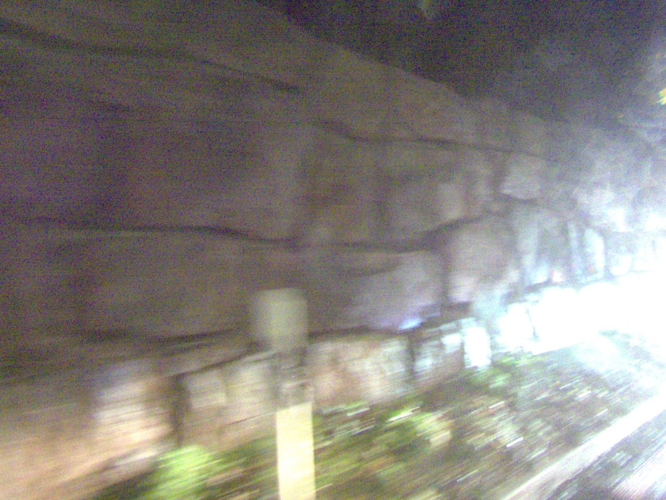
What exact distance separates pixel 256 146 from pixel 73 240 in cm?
105

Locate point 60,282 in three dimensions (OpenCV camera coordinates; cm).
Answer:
(-119, 14, 217)

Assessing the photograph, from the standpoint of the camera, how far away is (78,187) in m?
2.23

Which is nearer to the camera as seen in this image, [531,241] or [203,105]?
[203,105]

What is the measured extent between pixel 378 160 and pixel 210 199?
1.28m

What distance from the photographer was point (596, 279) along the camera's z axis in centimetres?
551

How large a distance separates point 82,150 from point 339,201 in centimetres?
153

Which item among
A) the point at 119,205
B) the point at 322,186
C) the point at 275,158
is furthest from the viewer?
the point at 322,186

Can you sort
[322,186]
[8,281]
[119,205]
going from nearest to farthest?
[8,281]
[119,205]
[322,186]

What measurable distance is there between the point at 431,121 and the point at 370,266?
49.8 inches

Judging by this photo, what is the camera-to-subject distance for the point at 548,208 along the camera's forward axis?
498 cm

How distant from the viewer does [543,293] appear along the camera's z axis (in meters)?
4.74

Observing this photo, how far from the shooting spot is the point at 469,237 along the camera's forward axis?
156 inches

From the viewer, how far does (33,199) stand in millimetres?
2136

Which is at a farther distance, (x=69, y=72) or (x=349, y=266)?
(x=349, y=266)

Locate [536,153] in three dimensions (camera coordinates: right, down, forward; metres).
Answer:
(2.06, -0.94, 4.72)

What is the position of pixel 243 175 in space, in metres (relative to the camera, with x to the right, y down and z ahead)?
(-0.49, -0.40, 2.68)

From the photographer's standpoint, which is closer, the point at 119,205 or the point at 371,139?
the point at 119,205

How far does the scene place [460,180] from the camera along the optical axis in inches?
155

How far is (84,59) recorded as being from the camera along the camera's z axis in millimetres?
2246

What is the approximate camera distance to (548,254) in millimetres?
4809

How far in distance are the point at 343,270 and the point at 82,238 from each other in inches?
59.0

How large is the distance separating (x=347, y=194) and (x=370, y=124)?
56cm
